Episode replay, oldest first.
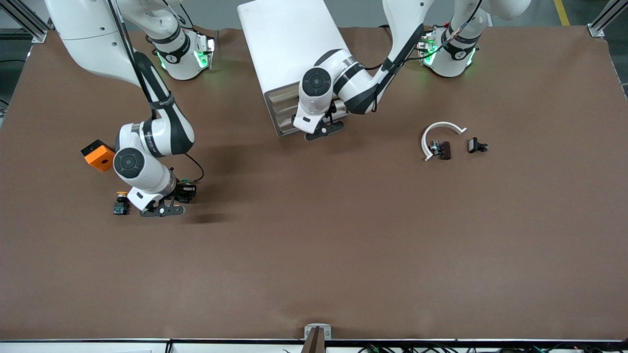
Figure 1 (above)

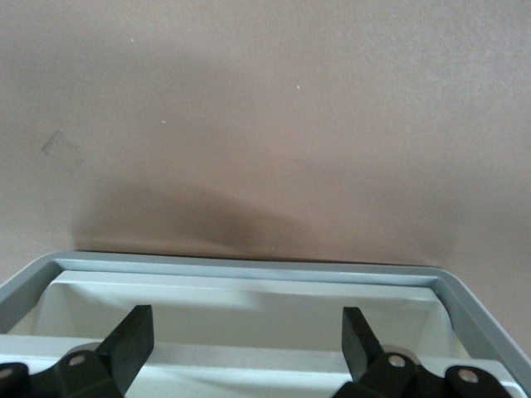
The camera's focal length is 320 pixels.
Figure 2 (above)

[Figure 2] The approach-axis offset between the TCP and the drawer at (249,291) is 0.041 meters.
